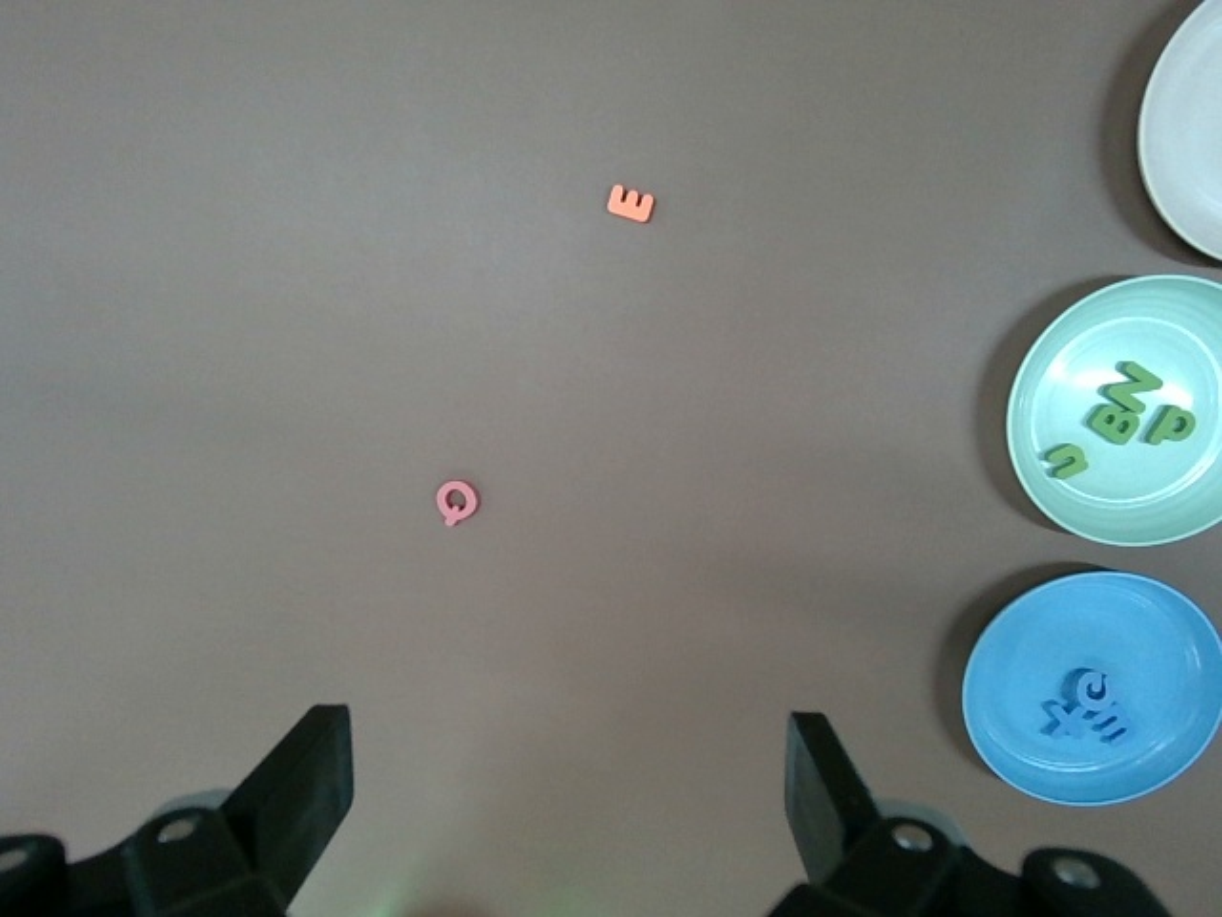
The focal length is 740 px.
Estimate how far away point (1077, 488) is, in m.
0.562
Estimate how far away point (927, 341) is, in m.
0.559
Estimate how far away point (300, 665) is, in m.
0.647
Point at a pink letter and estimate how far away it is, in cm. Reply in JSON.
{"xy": [455, 501], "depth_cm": 60.6}
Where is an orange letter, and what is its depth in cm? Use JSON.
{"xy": [631, 203], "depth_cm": 55.1}
